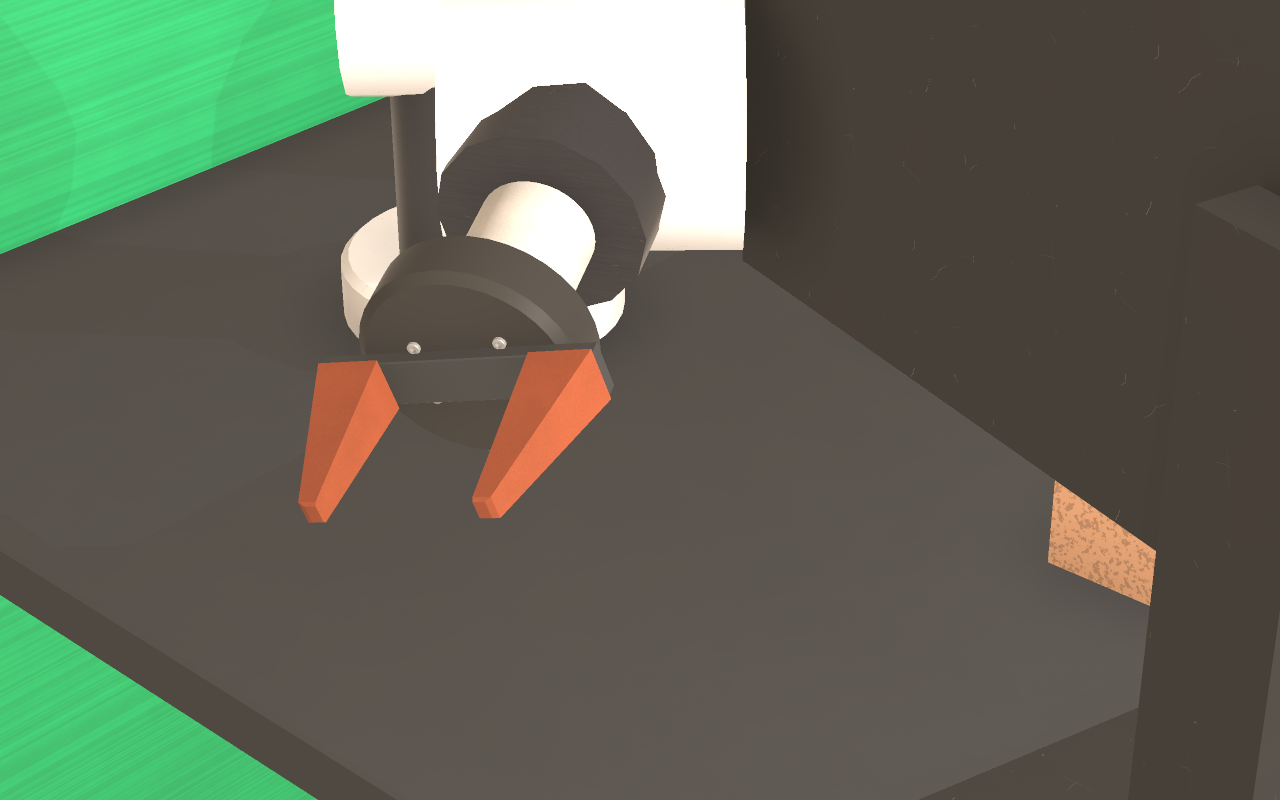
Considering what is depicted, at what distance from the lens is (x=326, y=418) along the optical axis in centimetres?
89.8

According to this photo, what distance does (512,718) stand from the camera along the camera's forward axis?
1008 mm

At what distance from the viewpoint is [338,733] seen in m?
1.000

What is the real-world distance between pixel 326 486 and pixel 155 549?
0.262 meters

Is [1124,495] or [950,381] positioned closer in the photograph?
[1124,495]

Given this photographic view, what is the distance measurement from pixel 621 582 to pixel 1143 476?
29.1 cm

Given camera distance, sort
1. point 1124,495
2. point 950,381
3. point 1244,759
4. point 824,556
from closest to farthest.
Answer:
point 1244,759 → point 1124,495 → point 950,381 → point 824,556

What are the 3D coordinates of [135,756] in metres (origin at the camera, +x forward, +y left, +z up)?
(1.567, 0.308, -0.218)

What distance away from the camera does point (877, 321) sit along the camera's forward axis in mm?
982

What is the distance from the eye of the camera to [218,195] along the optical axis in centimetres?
141.9

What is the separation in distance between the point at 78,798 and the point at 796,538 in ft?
2.015

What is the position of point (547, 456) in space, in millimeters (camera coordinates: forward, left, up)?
(864, 31, -19)

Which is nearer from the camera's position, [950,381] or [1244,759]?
[1244,759]

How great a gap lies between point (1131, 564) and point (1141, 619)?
0.023 meters

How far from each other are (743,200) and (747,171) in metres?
0.060

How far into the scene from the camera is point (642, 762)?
0.983 metres

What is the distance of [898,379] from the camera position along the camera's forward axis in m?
1.237

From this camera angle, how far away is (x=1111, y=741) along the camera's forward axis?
0.976 meters

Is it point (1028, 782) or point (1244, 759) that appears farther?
point (1028, 782)

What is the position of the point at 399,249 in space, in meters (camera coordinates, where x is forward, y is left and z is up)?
(1.273, 0.119, 0.075)

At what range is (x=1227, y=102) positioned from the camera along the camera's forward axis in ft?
2.555

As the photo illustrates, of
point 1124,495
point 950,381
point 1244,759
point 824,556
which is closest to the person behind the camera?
point 1244,759

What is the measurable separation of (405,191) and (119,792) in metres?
0.512
